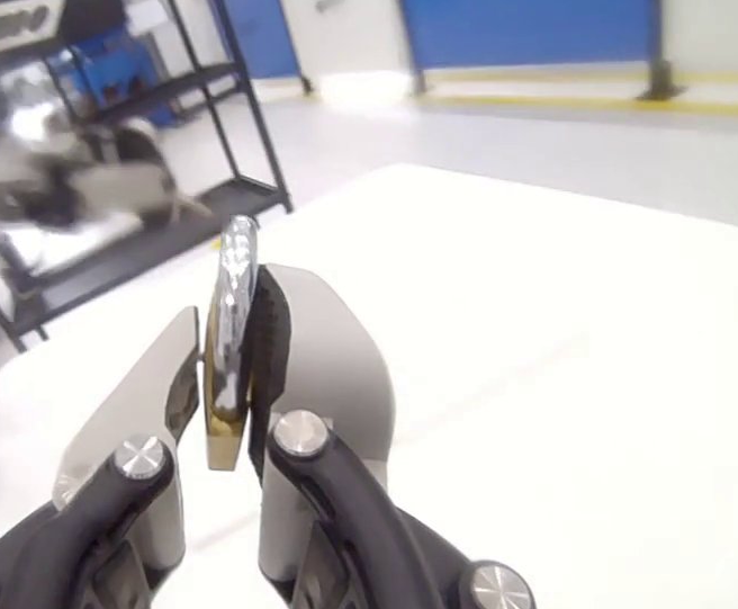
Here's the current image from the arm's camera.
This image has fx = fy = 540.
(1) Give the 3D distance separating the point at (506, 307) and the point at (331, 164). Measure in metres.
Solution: 2.508 m
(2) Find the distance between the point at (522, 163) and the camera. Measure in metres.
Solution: 2.211 m
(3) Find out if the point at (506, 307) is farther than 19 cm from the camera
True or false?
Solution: True
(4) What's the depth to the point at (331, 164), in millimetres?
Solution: 2827 mm
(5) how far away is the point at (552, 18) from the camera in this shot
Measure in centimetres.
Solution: 257.2 cm
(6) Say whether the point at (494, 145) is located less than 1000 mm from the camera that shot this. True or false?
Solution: False
